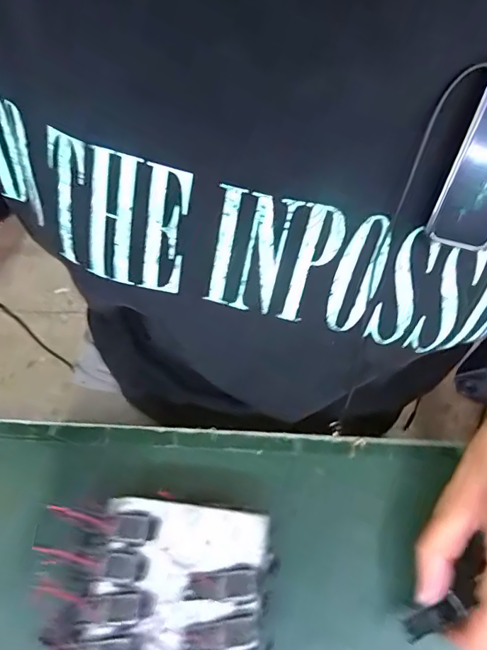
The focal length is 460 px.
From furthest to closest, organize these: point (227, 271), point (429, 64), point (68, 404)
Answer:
point (68, 404)
point (227, 271)
point (429, 64)

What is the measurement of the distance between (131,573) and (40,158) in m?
0.202

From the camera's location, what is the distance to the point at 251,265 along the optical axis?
0.212m

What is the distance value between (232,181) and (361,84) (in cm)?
6.0

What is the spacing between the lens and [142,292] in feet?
0.746

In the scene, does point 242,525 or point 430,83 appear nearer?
point 430,83

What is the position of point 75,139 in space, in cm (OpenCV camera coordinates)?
(-6.9, -7.7, 18.9)

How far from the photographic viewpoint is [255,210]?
195 millimetres

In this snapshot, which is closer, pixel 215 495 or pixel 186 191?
pixel 186 191

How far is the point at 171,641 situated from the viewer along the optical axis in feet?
0.724

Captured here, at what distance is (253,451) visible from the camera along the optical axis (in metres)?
0.317

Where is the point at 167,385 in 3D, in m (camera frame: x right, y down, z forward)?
(-0.063, 0.050, 0.385)

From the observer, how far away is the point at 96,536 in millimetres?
243

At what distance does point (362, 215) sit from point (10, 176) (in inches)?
7.02

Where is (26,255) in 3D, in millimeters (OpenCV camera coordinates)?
(-516, -167, 1102)

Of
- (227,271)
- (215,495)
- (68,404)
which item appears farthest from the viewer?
(68,404)

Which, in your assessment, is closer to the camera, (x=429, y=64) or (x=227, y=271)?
(x=429, y=64)

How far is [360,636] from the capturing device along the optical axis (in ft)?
0.863

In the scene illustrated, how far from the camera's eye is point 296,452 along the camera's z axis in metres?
0.314

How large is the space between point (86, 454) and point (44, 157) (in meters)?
0.206

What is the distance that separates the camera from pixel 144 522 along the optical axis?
24.2 centimetres

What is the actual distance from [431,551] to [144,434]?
19.6 centimetres

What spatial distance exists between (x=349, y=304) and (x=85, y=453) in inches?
8.62
